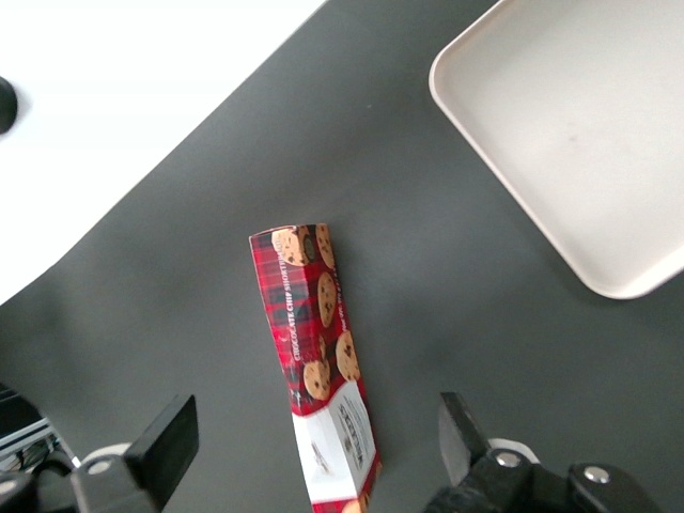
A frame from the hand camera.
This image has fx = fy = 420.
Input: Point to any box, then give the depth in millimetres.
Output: [315, 354], 317 mm
